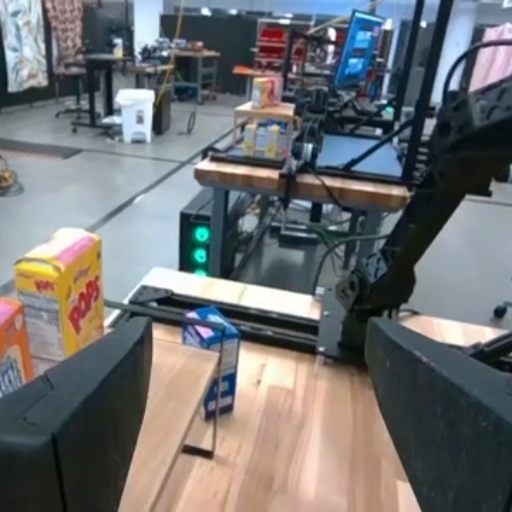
Query: To move the yellow box at pixel <57, 270> toward the middle of the image, do I slide it left or right?
Result: Right.
Query: Should someone behind the camera, looking the same way, grab the yellow box at pixel <57, 270> with their right or left hand if they want to reach across their body?
Result: Right.
